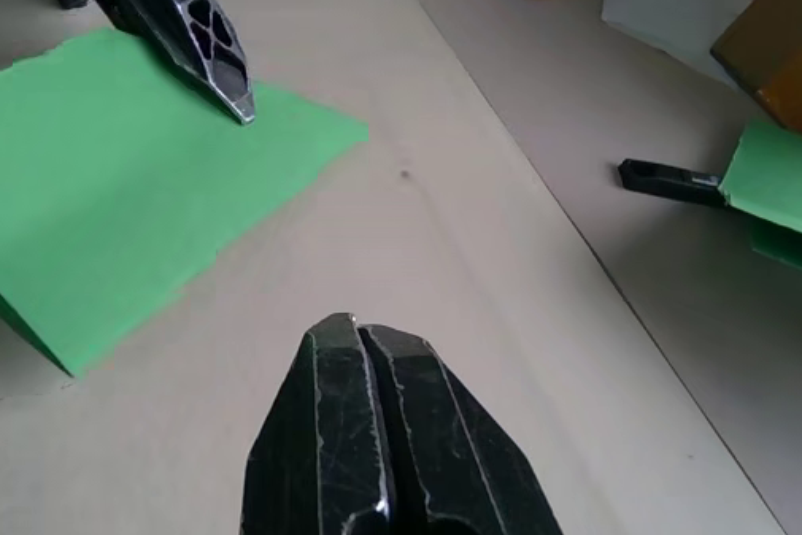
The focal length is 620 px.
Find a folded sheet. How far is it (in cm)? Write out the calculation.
Pixel: (113, 197)
Endpoints: (49, 49), (217, 253)
Span in pixels = √((217 - 49)² + (253 - 49)²) = 264 px
Real span ≈ 7.8 cm
Distance from the camera = focal length · real span / span in pixels = 620 · 7.8 / 264 = 18.3 cm
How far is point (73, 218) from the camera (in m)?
0.175
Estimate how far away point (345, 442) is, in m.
0.064
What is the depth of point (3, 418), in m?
0.174
